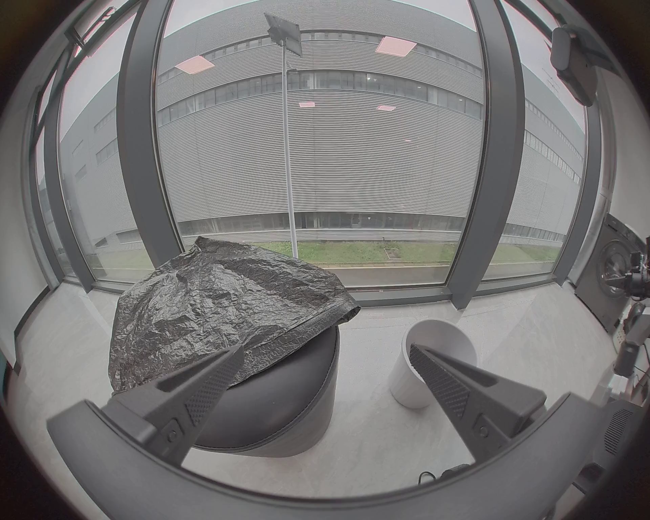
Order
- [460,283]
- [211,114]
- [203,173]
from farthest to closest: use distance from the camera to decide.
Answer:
[460,283]
[203,173]
[211,114]

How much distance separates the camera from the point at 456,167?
0.582 meters

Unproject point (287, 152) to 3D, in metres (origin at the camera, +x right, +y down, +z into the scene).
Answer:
(-0.137, -0.396, 0.573)

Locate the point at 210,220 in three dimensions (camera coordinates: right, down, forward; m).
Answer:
(-0.518, -0.181, 0.695)

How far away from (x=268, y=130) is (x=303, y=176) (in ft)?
0.708

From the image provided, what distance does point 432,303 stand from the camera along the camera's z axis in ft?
2.751

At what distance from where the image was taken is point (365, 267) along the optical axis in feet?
2.721

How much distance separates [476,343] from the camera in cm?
59.7

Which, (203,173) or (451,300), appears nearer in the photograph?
(203,173)

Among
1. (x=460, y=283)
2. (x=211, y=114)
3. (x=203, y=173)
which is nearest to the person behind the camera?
(x=211, y=114)

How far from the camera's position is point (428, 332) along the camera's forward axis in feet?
1.578

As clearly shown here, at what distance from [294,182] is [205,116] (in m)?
0.460

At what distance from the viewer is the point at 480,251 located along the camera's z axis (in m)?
0.628

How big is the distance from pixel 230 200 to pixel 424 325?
33.24 inches

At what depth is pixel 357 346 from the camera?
658 millimetres

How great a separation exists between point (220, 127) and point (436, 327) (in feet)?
3.380

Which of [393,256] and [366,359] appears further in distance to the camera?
[393,256]

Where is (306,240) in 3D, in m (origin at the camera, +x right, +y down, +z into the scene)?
(-0.082, -0.090, 0.758)

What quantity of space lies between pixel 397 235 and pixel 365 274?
0.244 metres

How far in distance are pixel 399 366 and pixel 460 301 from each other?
60.7cm

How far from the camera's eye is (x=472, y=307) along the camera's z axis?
784 mm

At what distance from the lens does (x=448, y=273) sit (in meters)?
0.851
